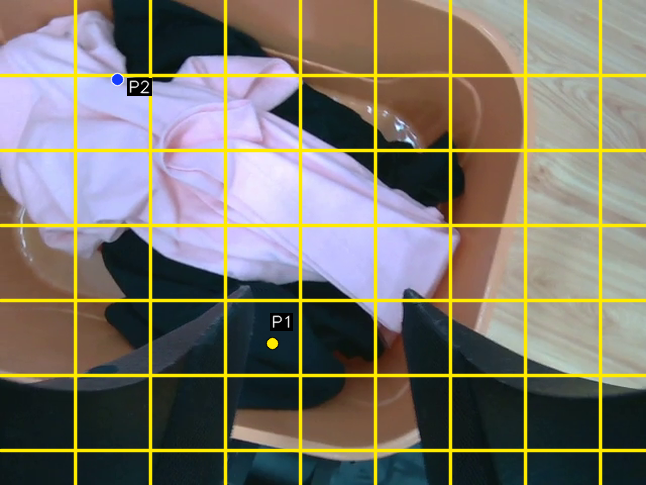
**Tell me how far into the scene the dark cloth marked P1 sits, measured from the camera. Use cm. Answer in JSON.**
{"answer_cm": 25.2}

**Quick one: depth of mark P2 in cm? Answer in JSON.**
{"answer_cm": 27.0}

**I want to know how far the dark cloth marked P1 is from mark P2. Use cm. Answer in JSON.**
{"answer_cm": 21.0}

